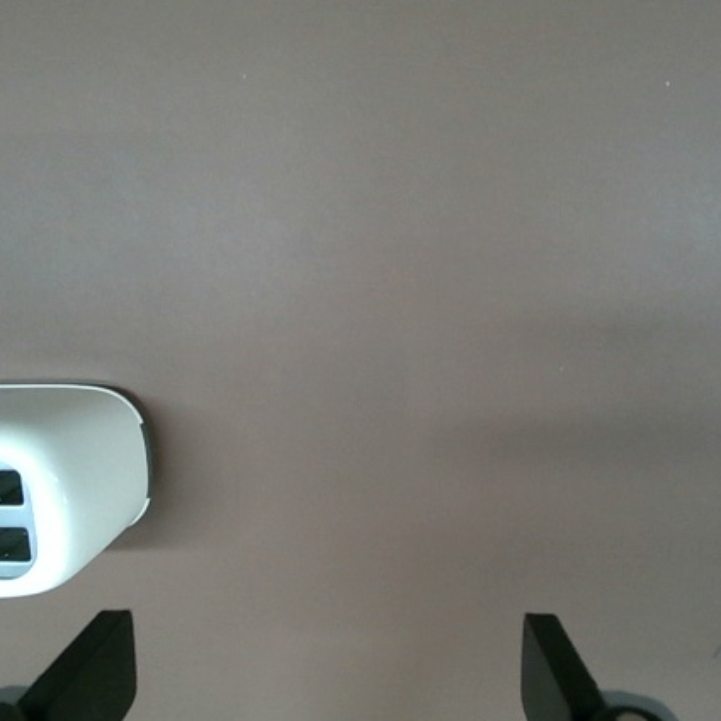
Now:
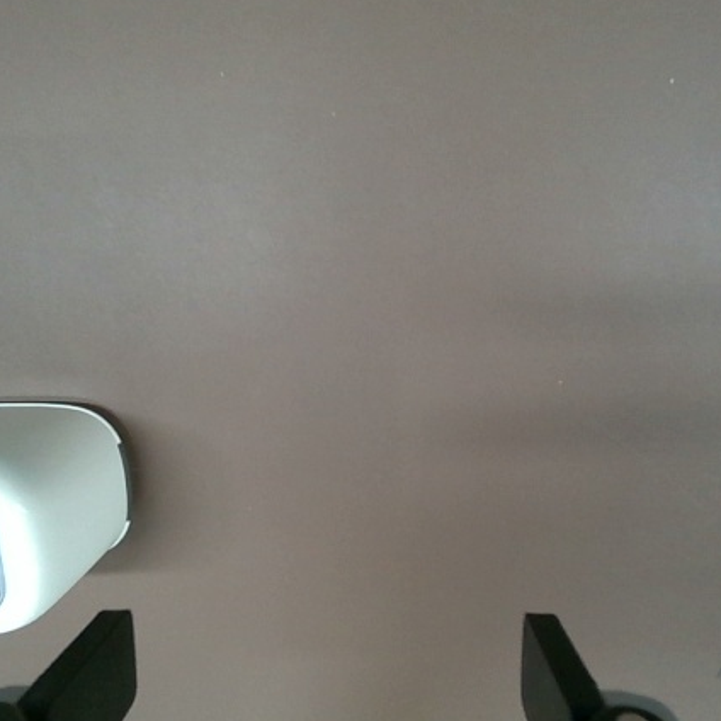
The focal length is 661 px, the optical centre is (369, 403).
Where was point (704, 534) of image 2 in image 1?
[700, 518]
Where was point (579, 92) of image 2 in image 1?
[579, 94]
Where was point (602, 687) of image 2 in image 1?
on the gripper
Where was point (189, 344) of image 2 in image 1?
[209, 329]
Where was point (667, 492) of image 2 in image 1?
[664, 476]
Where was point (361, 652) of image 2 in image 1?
[369, 629]
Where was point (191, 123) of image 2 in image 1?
[214, 121]
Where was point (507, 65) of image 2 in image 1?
[512, 68]
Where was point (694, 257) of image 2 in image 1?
[689, 250]
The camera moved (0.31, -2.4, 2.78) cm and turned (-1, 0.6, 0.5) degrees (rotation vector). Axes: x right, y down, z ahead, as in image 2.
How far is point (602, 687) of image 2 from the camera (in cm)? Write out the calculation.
In image 1: it moves with the camera, so can't triangulate
Estimated depth ≈ 60.9 cm
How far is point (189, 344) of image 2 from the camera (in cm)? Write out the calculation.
In image 1: (209, 329)
Lens distortion: small
Without the rotation = (209, 329) rotated by (1, -0.6, -0.5) degrees = (201, 319)
Parallax in y = 319 − 344 = -25 px
Pixels from centre = 319 − 403 = -84 px
Depth = (focal length × move down − pixels from centre × move ahead) ÷ parallax = (661 × (-2.4) − (-84) × 2.78) ÷ (-25) = (-1586.4 − (-233.52)) ÷ (-25) = -1352.88 ÷ (-25) = 54.1 cm
